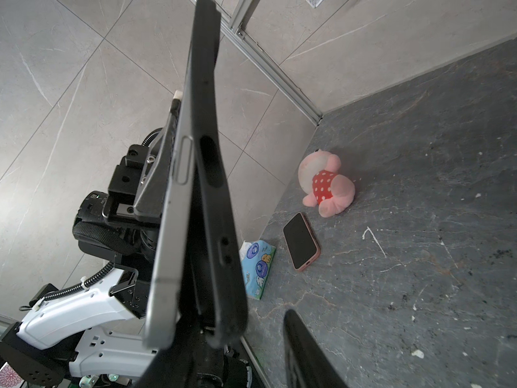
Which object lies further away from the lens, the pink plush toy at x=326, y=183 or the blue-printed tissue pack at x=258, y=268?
The blue-printed tissue pack sits farther back.

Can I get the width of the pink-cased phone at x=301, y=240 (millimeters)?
About 78 mm across.

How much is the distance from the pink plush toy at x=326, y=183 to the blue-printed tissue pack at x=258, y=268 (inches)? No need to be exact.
Roughly 10 in in a straight line.

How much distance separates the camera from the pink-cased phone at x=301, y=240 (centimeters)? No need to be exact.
Somewhere near 53 cm.

